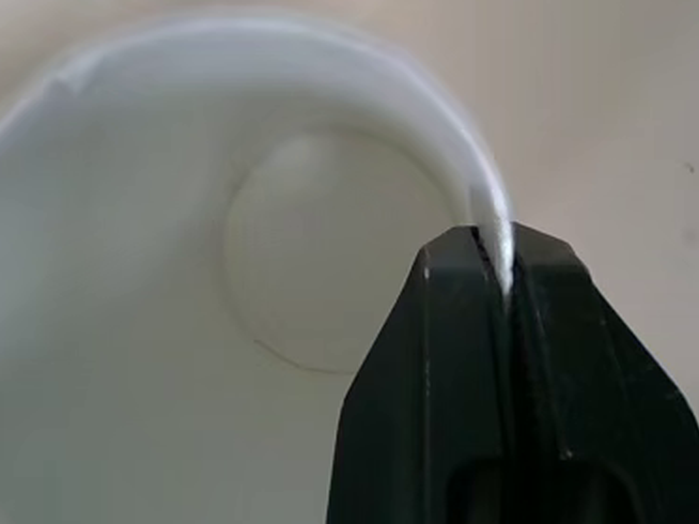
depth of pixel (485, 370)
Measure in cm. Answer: 6.6 centimetres
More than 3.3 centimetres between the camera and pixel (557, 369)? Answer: yep
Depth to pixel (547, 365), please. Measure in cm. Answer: 6.5 centimetres
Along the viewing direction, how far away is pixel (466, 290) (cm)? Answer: 7.4 centimetres
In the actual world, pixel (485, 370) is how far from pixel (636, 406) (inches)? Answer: 0.5 inches
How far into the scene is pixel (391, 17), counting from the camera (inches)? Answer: 7.2 inches
